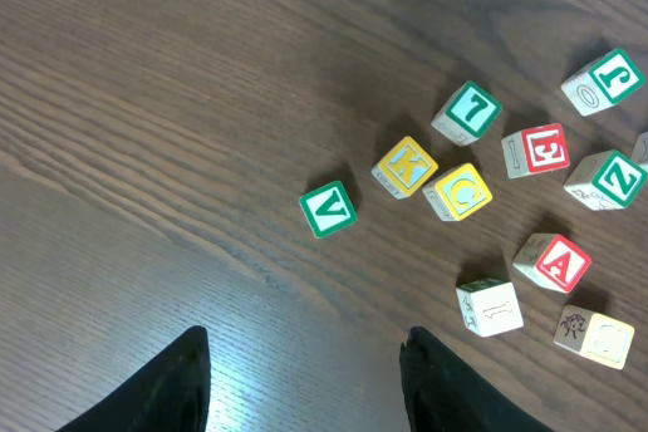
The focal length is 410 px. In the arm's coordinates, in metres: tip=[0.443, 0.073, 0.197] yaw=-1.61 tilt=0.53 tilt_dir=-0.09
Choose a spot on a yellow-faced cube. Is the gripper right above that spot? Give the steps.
Yellow-faced cube: pixel (457, 192)
Where the gripper would land: (294, 274)
Gap right in the image ≈ 0.108 m
Gap up in the image ≈ 0.057 m
Image right, in the arm's axes = (cos(yaw), sin(yaw)) = (cos(-1.61), sin(-1.61)) = (-0.039, -0.999)
Image up, in the arm's axes = (-sin(yaw), cos(yaw)) = (0.999, -0.039)
Move = gap right × image right + gap up × image up = 0.108 × (-0.039, -0.999) + 0.057 × (0.999, -0.039) = (0.053, -0.110) m
Target = tip + move = (0.443, 0.073) + (0.053, -0.110) = (0.496, -0.037) m
Distance to move = √(0.053² + (-0.110)²) = 0.122 m
Lined up (within 0.02 m)? 0.122 ≥ 0.02, so no
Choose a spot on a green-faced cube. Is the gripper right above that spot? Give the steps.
Green-faced cube: pixel (466, 117)
Where the gripper would land: (294, 274)
Gap right in the image ≈ 0.115 m
Gap up in the image ≈ 0.108 m
Image right, in the arm's axes = (cos(yaw), sin(yaw)) = (cos(-1.61), sin(-1.61)) = (-0.039, -0.999)
Image up, in the arm's axes = (-sin(yaw), cos(yaw)) = (0.999, -0.039)
Move = gap right × image right + gap up × image up = 0.115 × (-0.039, -0.999) + 0.108 × (0.999, -0.039) = (0.103, -0.119) m
Target = tip + move = (0.443, 0.073) + (0.103, -0.119) = (0.546, -0.046) m
Distance to move = √(0.103² + (-0.119)²) = 0.157 m
Lined up (within 0.02 m)? 0.157 ≥ 0.02, so no
